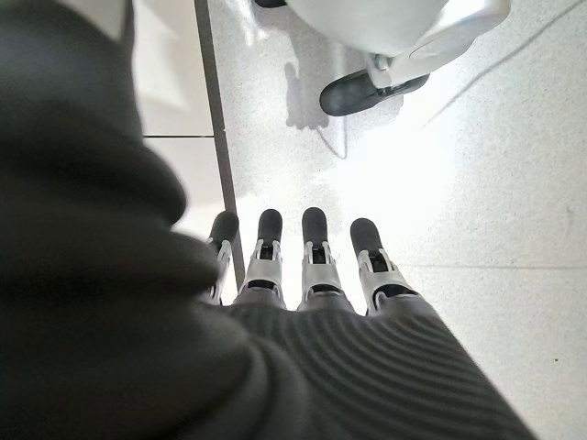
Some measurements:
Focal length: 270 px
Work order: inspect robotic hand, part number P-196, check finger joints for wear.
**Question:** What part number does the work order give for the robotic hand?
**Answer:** The work order gives the part number as P-196.

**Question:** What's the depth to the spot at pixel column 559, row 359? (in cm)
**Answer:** 48.9

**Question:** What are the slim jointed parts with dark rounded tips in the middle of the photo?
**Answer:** Robotic fingers

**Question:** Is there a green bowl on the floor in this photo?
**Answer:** No, there isn't.

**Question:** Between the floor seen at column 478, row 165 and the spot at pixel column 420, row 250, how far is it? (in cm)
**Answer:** 17.3

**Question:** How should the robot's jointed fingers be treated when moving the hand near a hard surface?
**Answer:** Move slowly and avoid knocking or bending the fingers against the surface.

